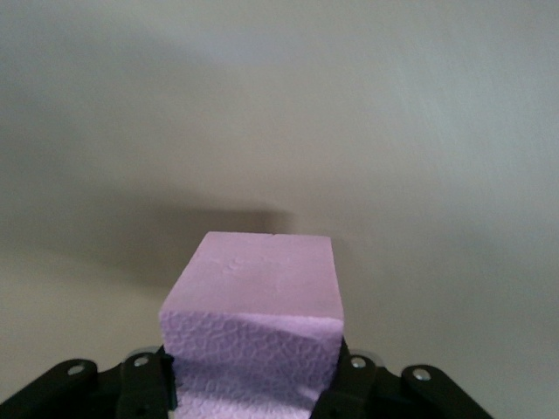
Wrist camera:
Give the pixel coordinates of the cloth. not in frame
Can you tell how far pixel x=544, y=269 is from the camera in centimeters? 21.2
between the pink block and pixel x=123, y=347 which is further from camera pixel x=123, y=347
